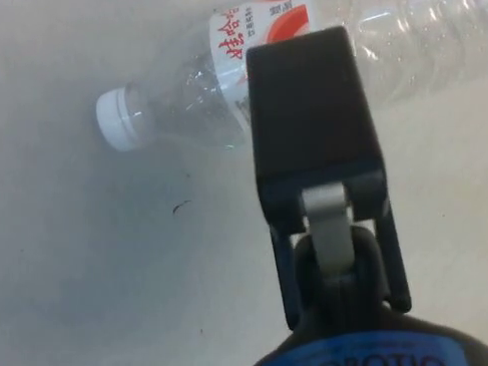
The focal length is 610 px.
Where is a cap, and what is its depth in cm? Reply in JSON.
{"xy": [126, 131], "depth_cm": 31.1}
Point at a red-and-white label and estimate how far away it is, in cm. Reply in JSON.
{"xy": [280, 16], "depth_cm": 27.0}
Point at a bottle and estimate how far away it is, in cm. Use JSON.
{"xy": [420, 42], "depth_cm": 25.9}
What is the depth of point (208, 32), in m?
0.284
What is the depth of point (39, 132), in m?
0.360
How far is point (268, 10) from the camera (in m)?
0.275
